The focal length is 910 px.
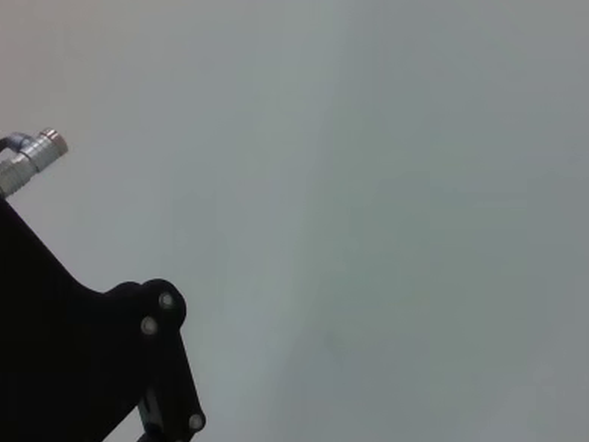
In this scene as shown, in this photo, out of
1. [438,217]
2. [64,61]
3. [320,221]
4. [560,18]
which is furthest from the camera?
[64,61]

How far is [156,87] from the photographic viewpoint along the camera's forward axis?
61.9 cm

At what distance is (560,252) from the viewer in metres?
0.412

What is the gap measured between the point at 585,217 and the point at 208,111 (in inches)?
10.47

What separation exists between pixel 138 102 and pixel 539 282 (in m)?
0.326

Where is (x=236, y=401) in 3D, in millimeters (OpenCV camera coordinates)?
(-36, 115, 580)

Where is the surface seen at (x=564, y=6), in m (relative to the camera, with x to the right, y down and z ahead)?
(0.119, -0.094, 0.404)

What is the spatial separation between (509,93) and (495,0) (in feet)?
0.142

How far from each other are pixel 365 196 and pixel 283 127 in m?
0.073

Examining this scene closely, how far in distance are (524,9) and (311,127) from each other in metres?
0.146

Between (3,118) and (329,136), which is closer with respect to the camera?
(329,136)

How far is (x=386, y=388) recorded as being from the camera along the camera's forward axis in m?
0.489

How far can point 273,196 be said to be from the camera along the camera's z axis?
0.545 m

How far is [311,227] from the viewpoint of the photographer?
52.4 cm

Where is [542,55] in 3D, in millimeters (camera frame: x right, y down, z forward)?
(112, -75, 413)

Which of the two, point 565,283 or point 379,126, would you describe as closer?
point 565,283

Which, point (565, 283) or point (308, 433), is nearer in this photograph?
point (565, 283)

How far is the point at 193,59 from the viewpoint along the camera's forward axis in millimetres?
589

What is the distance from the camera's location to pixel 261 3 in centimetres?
53.9

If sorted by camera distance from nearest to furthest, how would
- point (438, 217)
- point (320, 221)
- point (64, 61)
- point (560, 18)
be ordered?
1. point (560, 18)
2. point (438, 217)
3. point (320, 221)
4. point (64, 61)

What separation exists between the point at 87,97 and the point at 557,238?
39.1 centimetres

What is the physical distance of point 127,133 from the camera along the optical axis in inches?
25.46

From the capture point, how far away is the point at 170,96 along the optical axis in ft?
1.997
